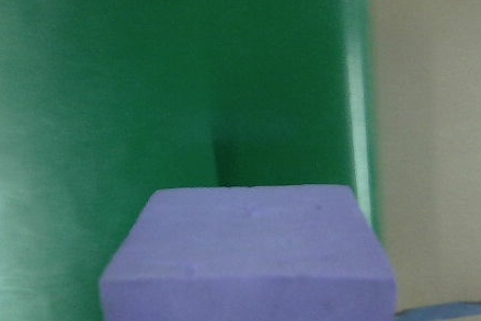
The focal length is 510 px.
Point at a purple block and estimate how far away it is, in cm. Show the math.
Pixel: (249, 291)
Endpoints: (100, 287), (396, 287)
Size in the image = 396 - 100 = 296 px
Physical size ≈ 6.4 cm
Distance = focal length · physical size / size in the image = 510 · 6.4 / 296 = 11.0 cm
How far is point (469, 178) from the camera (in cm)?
26.5
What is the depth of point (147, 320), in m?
0.113
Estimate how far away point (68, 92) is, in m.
0.184
